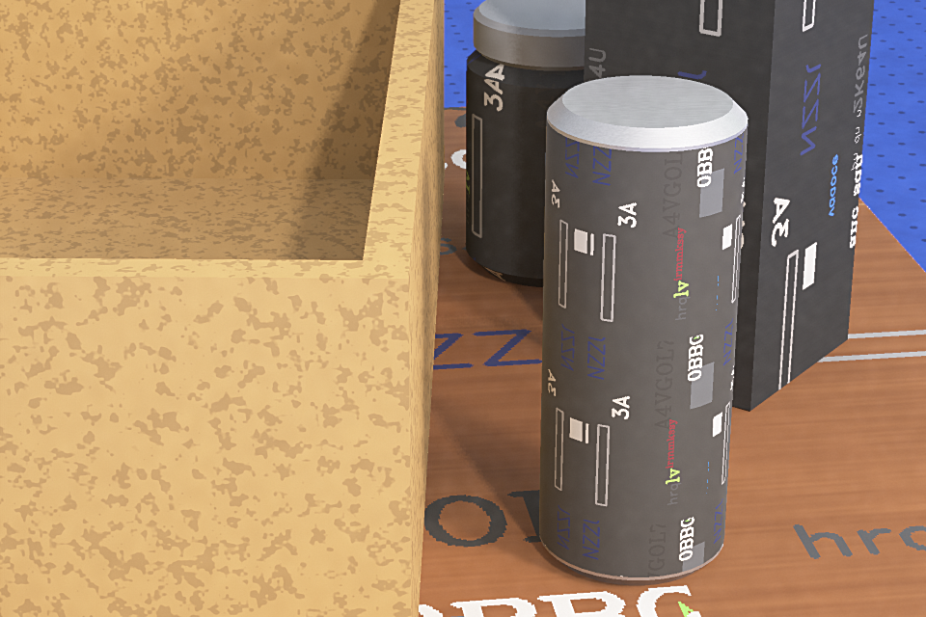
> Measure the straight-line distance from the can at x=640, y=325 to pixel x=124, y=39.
37.6 cm
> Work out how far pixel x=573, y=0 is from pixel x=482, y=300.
11.5 cm
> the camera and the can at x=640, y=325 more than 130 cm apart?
no
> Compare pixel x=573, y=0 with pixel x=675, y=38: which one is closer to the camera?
pixel x=675, y=38
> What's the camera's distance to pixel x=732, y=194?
57.0 cm
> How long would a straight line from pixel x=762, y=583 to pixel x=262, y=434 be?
16.8 cm
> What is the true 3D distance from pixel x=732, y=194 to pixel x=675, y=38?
12.2 cm
